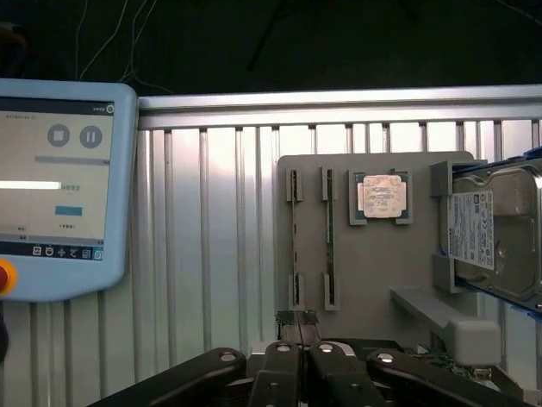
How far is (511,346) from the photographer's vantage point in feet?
1.171

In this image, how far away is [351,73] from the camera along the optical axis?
46.64 inches

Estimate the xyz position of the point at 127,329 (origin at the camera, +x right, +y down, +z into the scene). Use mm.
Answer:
(-160, 141, 376)

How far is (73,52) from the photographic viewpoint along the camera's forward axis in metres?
1.266

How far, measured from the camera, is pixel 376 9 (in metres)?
1.195

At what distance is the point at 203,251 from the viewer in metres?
0.373

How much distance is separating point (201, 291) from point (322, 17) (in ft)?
3.779

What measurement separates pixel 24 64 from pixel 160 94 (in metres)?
0.530

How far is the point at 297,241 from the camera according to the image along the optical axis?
0.362 metres

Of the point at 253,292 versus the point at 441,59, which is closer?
the point at 253,292

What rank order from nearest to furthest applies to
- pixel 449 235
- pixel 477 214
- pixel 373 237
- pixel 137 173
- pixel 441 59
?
pixel 477 214 → pixel 449 235 → pixel 373 237 → pixel 137 173 → pixel 441 59

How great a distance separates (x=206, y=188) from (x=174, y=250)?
77mm

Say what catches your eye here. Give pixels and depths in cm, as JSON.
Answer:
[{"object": "hard drive", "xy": [497, 236], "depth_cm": 25.3}, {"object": "table", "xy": [212, 254], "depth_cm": 37.2}, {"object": "grey holder", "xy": [377, 281], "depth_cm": 35.7}, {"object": "processor chip", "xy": [379, 198], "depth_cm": 34.6}, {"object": "ram", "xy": [295, 245], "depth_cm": 35.8}]

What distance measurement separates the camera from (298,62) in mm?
1196

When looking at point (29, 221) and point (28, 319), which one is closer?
point (29, 221)

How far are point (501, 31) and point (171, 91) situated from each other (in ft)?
3.891

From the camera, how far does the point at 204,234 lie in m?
0.374

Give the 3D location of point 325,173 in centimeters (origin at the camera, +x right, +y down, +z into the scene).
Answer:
(5.4, -3.0, 34.0)
